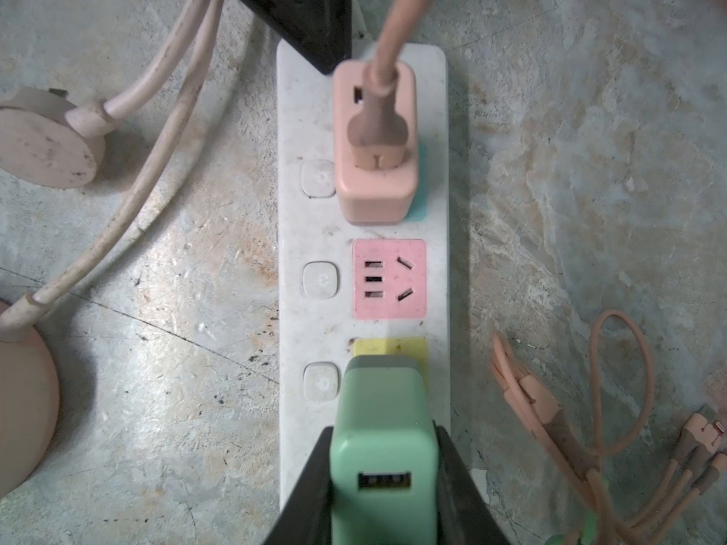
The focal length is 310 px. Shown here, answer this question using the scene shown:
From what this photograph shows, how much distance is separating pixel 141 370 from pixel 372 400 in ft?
0.458

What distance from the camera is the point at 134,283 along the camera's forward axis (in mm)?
162

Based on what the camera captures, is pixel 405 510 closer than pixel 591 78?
Yes

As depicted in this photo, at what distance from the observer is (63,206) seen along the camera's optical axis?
0.525 feet

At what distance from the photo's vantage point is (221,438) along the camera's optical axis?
6.50 inches

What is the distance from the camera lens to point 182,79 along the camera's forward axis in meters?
0.162

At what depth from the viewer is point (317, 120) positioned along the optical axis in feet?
0.445

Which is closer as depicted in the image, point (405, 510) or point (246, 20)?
point (405, 510)

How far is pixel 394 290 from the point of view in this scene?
5.45 inches

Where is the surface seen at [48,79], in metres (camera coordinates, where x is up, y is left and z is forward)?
(0.088, 0.153, 0.159)

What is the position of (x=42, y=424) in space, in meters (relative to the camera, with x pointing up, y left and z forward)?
(-0.066, 0.147, 0.152)

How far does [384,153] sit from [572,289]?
0.155 metres

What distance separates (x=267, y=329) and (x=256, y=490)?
0.079 meters

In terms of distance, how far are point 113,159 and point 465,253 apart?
188 millimetres

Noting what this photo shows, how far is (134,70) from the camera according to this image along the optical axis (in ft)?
0.529

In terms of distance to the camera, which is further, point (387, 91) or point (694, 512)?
point (694, 512)

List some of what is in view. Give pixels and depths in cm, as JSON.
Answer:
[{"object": "green USB charger plug", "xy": [383, 401], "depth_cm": 8.3}, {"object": "white power strip", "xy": [312, 226], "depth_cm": 13.6}, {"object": "pink charger", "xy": [375, 189], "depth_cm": 9.0}, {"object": "pink socket", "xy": [390, 278], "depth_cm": 13.8}]

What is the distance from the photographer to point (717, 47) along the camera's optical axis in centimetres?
17.7
